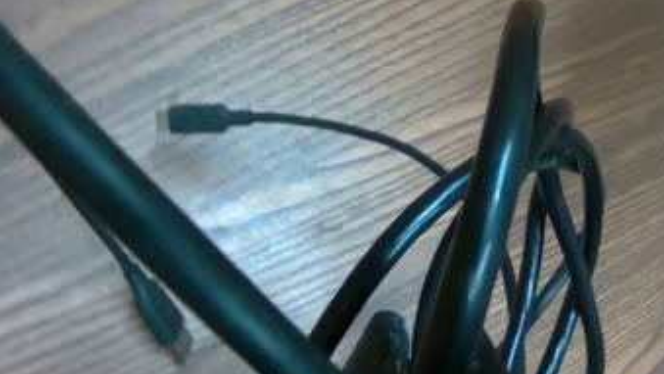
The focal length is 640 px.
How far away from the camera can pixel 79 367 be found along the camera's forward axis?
0.945ft

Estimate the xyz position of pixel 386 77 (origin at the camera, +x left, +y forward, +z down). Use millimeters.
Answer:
(-30, 348, -60)

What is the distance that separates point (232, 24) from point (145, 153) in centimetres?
8.0

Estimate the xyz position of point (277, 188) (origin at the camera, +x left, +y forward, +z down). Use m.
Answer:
(0.025, 0.321, 0.000)

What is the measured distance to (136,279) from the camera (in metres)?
0.30

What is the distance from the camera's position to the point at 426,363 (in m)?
0.08

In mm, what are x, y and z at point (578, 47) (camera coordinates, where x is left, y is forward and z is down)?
(-156, 380, -88)

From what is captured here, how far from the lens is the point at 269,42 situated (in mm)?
339

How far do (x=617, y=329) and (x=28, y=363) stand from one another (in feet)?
0.92

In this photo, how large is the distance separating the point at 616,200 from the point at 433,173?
11.5cm

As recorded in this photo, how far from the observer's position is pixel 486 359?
77 millimetres

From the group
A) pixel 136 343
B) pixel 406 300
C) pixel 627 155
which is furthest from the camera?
pixel 627 155

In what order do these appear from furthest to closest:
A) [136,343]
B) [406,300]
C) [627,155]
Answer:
[627,155] > [406,300] > [136,343]

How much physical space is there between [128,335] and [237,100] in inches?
4.62

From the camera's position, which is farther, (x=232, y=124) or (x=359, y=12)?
(x=359, y=12)

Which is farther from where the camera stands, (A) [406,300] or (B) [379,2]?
(B) [379,2]

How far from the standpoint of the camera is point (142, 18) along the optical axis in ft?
1.08

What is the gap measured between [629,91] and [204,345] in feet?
0.94

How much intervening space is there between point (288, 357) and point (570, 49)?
36.3 centimetres

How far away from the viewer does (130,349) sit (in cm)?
29.3

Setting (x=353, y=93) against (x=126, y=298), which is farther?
(x=353, y=93)

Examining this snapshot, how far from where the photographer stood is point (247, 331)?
0.207ft

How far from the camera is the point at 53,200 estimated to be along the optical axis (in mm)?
301
